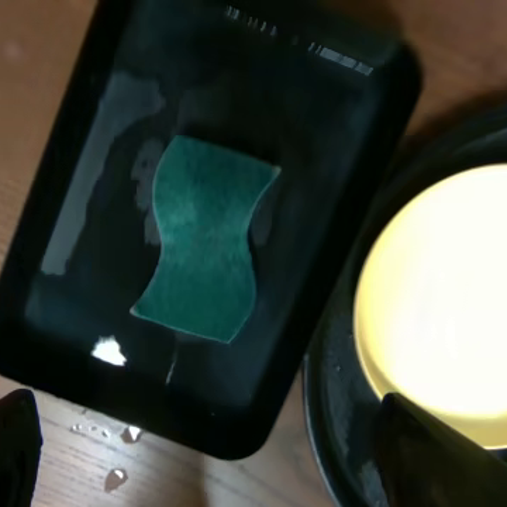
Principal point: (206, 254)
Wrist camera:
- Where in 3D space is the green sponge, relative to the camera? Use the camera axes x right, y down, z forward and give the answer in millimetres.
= (2, -43, 270)
